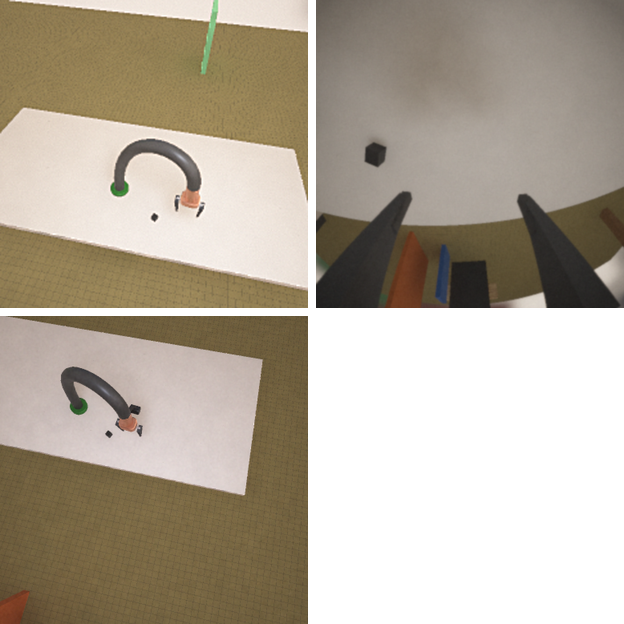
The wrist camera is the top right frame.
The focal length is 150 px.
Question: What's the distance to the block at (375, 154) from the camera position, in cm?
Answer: About 17.9 centimetres from the camera.

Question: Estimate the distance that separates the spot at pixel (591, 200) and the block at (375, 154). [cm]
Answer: Roughly 186.2 centimetres.

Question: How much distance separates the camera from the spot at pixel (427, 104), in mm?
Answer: I'd say 183 millimetres.

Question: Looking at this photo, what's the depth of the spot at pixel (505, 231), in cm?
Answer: That's 126.7 centimetres.

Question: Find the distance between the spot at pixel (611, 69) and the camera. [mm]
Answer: Around 158 millimetres.

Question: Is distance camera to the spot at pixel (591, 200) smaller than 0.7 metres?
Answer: no

